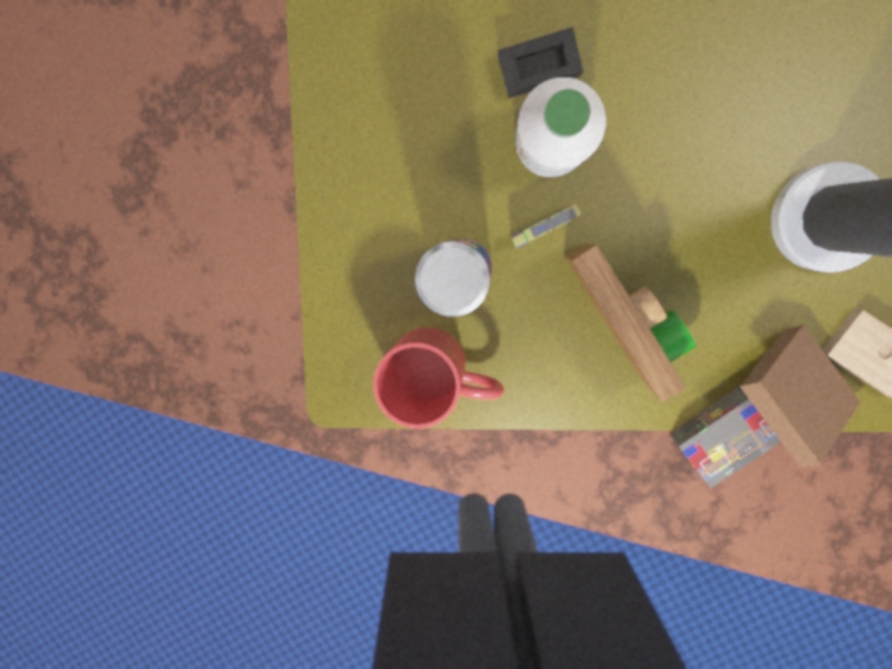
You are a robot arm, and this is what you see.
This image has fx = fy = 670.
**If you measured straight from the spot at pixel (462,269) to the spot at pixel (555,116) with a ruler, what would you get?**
12 centimetres

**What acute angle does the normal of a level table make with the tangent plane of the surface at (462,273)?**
90 deg

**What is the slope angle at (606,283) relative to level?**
0 deg

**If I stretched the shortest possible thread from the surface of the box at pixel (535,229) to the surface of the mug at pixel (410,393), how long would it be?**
10 centimetres

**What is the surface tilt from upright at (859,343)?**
90 deg

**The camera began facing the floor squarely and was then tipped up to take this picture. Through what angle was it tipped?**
10 deg

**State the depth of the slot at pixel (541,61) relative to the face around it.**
1 centimetre

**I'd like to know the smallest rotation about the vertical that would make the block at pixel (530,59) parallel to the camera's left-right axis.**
15 deg

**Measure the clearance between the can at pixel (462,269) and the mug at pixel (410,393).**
3 centimetres

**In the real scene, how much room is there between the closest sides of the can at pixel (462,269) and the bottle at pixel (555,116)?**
8 centimetres

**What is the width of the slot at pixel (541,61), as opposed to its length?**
2 centimetres

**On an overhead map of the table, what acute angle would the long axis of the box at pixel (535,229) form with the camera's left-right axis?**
27 deg

